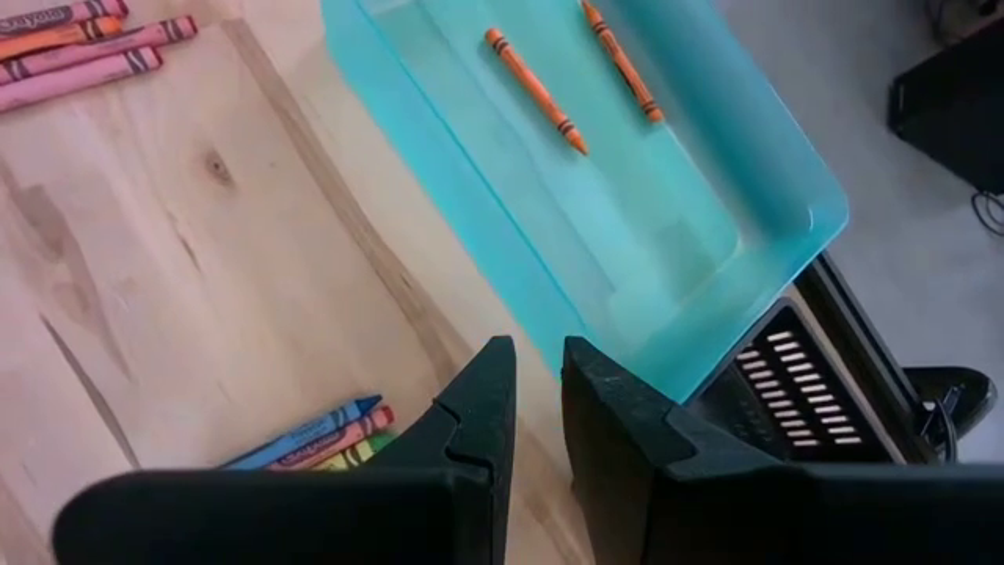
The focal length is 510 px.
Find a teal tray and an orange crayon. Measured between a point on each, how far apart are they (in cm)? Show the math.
Teal tray: pixel (639, 244), depth ≈ 30.4 cm
Orange crayon: pixel (496, 40), depth ≈ 29.2 cm
Offset across the image ≈ 14.4 cm
Depth offset = 30.4 - 29.2 = 1.2 cm
Total distance = sqrt(offset across the image^2 + depth offset^2) = sqrt(14.4^2 + 1.2^2) = 14.4 cm
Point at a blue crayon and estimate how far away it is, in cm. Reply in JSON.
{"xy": [356, 408], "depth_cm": 22.2}
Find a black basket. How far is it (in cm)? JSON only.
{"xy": [778, 399], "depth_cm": 29.3}
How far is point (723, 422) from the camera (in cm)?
30.1
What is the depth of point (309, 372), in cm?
22.4
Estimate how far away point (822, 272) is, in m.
0.33
